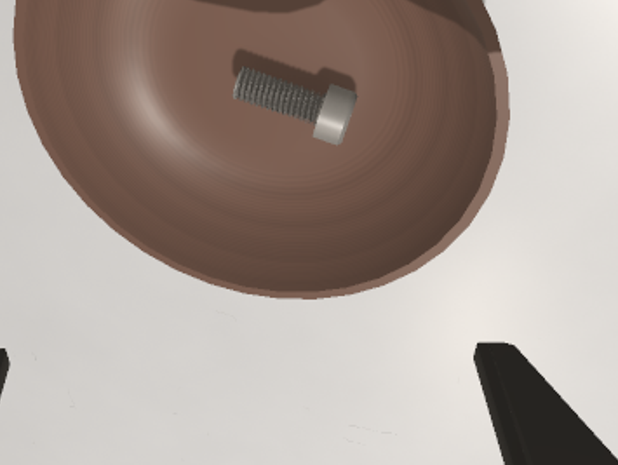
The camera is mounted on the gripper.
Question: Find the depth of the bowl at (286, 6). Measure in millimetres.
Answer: Its depth is about 206 millimetres.

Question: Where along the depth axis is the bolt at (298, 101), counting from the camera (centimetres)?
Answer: 21.1 centimetres from the camera.

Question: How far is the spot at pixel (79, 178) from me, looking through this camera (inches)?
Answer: The spot at pixel (79, 178) sits about 9.1 inches away.

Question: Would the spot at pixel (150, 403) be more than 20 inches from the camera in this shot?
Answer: No

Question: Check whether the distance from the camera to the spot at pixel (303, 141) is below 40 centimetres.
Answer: Yes

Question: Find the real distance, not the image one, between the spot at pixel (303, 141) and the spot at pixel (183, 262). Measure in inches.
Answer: It comes to 2.1 inches.

